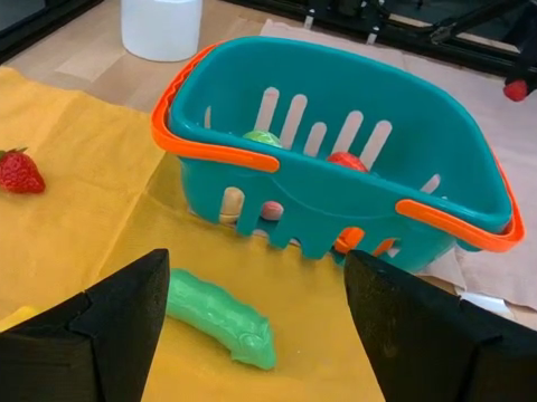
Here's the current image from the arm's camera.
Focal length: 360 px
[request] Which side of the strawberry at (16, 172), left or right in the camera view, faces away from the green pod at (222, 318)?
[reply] left
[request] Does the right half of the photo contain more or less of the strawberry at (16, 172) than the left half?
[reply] less
